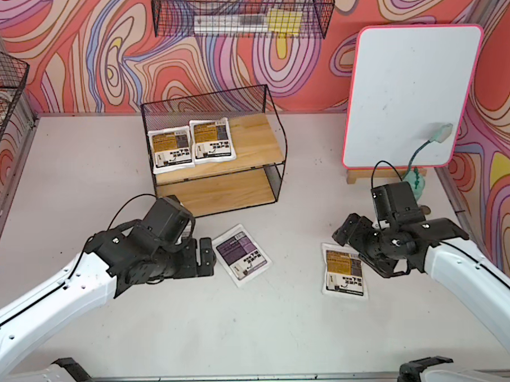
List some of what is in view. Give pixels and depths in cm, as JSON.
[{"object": "pink framed whiteboard", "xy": [399, 93], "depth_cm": 96.3}]
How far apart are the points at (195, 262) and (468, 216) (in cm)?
78.1
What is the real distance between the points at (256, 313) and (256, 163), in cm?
31.5
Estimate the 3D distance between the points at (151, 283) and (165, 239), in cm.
10.1
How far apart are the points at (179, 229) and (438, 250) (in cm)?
36.9
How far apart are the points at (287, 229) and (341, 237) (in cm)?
19.6
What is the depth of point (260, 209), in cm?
102.4
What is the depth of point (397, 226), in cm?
66.2
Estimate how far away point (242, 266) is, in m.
0.92
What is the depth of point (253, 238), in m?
0.96
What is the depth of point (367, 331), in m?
0.86
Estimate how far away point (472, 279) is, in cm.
51.8
